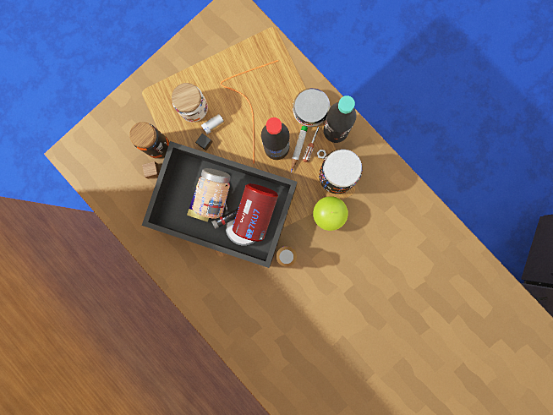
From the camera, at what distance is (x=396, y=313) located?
1.197 meters

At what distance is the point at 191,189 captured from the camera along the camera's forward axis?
1225mm

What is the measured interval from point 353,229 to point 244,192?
0.279m

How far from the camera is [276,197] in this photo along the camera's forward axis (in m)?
1.109

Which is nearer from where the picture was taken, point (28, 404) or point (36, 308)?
point (28, 404)

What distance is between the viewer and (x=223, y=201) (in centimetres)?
112.1

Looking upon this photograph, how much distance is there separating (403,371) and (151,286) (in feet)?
3.151

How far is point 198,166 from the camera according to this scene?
48.38 inches

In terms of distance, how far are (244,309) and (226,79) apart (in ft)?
1.802

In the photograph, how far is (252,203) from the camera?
43.06 inches

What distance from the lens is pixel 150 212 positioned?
1.151 m

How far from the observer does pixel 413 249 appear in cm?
120.6

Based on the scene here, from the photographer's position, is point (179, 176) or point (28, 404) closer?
point (28, 404)

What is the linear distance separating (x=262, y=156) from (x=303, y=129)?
4.55 inches

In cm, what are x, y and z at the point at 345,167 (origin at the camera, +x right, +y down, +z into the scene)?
(14.4, -8.3, 109.2)

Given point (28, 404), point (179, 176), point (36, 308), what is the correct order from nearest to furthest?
point (28, 404) < point (36, 308) < point (179, 176)

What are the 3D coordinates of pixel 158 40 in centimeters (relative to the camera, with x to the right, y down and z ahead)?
(-48.4, -68.4, 212.3)

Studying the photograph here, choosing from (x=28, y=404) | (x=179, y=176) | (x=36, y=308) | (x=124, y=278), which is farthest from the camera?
(x=124, y=278)

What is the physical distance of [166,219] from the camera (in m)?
1.222

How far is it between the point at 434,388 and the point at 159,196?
0.760 meters

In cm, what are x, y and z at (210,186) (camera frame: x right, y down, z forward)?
(-14.0, -4.5, 109.4)

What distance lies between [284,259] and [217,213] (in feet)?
0.572
